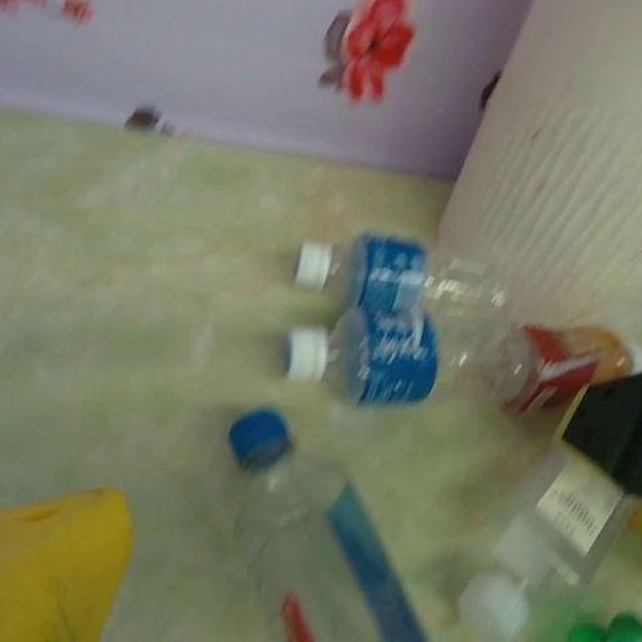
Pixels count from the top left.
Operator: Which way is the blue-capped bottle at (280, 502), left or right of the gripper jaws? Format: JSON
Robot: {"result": "left"}
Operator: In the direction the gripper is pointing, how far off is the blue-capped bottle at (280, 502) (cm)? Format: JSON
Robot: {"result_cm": 10.2}
